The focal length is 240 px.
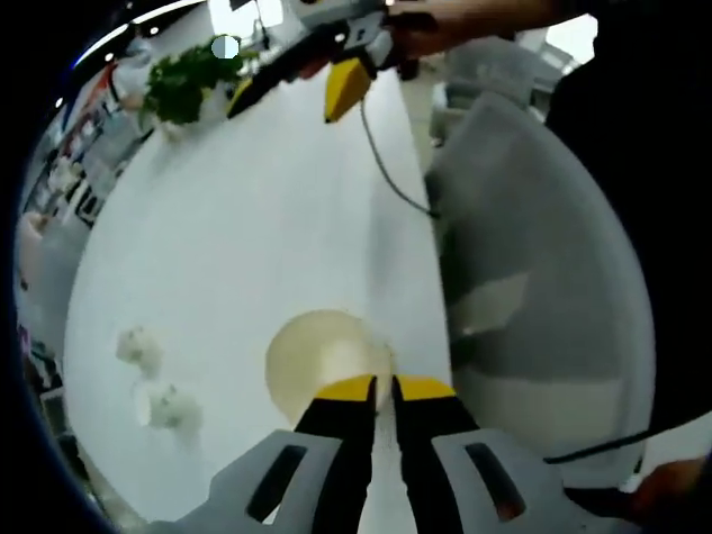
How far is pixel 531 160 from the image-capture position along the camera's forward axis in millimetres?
184

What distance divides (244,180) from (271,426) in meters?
0.381

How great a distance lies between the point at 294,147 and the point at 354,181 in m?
0.163

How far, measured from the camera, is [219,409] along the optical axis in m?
0.214

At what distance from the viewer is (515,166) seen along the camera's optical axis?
204mm

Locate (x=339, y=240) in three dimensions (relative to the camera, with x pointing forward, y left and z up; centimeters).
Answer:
(29.5, 2.1, 3.3)

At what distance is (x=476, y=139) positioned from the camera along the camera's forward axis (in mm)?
245

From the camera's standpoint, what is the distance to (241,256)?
302 millimetres

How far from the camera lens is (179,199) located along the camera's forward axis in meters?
0.392

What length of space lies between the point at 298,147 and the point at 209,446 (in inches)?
19.23

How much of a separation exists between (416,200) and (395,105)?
0.992 ft

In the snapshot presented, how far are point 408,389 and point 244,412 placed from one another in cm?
22.0

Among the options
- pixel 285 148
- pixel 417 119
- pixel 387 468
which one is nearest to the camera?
pixel 387 468

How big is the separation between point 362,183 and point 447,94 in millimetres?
969

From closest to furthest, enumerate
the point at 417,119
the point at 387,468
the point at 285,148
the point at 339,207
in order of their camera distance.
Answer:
the point at 387,468, the point at 339,207, the point at 285,148, the point at 417,119

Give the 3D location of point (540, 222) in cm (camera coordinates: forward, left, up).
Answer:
(18.3, -18.0, 4.7)

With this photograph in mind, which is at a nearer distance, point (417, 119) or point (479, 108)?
point (479, 108)

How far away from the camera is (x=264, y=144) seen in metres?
0.422

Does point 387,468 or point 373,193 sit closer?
point 387,468

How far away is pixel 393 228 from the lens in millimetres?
294

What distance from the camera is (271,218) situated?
0.325m

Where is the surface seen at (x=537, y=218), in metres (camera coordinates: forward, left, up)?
(0.186, -0.179, 0.051)

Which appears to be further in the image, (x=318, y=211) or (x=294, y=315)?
(x=318, y=211)
